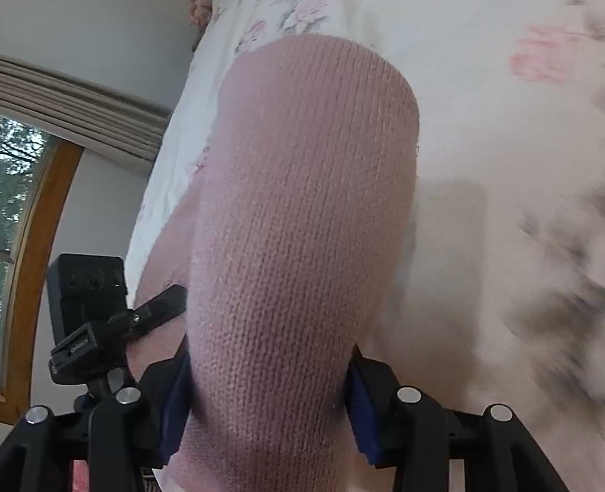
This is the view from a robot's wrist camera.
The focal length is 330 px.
Q: Camera-to-surface at [64, 172] range? (in millimeters) Roughly is fine. Use a full sentence.
A: The camera is separated from the surface at [64, 172] by 1219 millimeters.
Q: Camera distance of the surface at [323, 190]? (in millimeters) Roughly is fine. Use a full sentence.
A: In this image, the depth of the surface at [323, 190] is roughly 93 millimeters.
Q: I'd like to know which is nearer the camera: the surface at [306, 6] or the surface at [15, 262]. Use a full sentence.
A: Of the surface at [306, 6] and the surface at [15, 262], nearest the camera position is the surface at [306, 6].
